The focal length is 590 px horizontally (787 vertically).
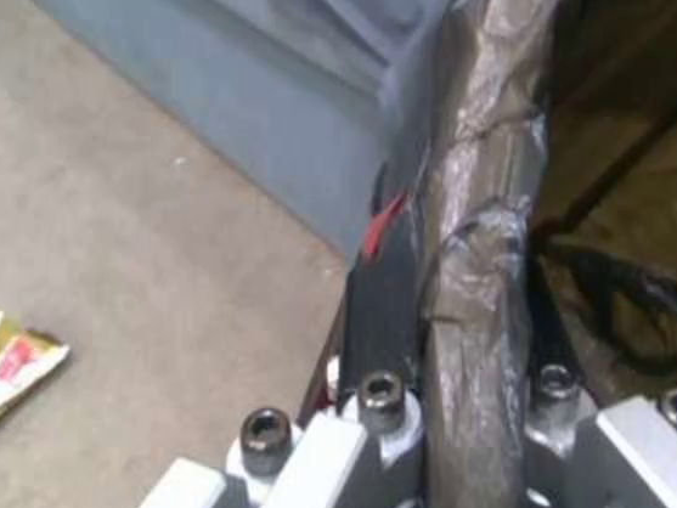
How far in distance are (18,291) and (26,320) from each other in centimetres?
3.2

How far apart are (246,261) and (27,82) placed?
395 mm

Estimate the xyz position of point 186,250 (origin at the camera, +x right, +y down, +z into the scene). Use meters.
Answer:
(-0.167, -0.002, 0.672)

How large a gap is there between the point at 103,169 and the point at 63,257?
118 mm

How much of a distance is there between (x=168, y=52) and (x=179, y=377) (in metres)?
0.334

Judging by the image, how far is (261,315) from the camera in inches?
25.23

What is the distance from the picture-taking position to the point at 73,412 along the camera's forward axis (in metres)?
0.544

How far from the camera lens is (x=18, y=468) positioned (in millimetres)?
506

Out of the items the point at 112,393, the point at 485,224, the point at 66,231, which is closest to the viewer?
the point at 485,224

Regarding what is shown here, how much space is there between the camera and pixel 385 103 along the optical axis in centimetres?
47.9

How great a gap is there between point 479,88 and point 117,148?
28.22 inches

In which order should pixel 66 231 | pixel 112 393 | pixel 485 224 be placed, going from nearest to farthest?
pixel 485 224
pixel 112 393
pixel 66 231

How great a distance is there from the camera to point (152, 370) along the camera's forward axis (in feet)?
1.908

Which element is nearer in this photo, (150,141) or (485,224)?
(485,224)

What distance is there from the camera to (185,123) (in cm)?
80.4

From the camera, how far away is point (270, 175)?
0.722m

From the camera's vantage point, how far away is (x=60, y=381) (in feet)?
1.841

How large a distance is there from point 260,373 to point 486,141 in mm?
510

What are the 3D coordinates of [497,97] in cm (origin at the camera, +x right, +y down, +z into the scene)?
(3.1, -2.3, 11.5)

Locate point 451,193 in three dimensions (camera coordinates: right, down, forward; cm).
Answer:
(2.1, -0.9, 11.3)

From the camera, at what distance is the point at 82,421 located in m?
0.540

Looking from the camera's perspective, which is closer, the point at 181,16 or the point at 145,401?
the point at 145,401

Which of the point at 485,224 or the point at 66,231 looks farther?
the point at 66,231
